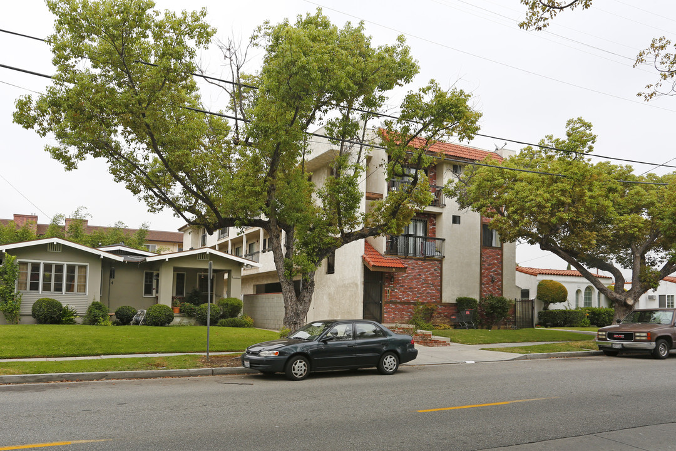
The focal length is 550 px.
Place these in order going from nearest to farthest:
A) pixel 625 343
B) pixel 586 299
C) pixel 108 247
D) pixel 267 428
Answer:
1. pixel 267 428
2. pixel 625 343
3. pixel 108 247
4. pixel 586 299

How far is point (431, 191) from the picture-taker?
2662 centimetres

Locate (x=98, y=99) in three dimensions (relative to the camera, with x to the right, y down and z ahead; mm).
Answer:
(-5918, -3102, 13695)

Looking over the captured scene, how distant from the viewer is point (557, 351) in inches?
738

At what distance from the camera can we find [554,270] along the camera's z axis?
35938 mm

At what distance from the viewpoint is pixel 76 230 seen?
4872 centimetres

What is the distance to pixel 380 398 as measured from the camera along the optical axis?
378 inches

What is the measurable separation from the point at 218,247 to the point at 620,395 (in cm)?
3745

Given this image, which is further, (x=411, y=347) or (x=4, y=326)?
(x=4, y=326)

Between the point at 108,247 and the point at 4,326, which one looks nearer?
the point at 4,326

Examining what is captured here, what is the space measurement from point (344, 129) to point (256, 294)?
59.4ft

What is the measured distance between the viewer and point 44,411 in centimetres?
820

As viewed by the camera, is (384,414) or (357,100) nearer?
(384,414)

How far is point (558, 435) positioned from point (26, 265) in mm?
23200

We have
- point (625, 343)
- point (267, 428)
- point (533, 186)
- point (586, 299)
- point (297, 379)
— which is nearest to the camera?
point (267, 428)

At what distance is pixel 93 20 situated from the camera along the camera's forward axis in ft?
42.4

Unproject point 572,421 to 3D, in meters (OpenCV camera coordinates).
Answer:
(3.34, 2.80, 7.90)

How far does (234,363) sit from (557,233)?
1510cm

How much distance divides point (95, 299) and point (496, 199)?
18.3 meters

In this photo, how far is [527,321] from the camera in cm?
2978

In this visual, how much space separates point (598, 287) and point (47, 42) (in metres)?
21.6

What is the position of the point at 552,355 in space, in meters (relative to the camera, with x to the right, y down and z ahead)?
(7.04, 4.26, 18.19)

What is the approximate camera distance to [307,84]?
1394 centimetres
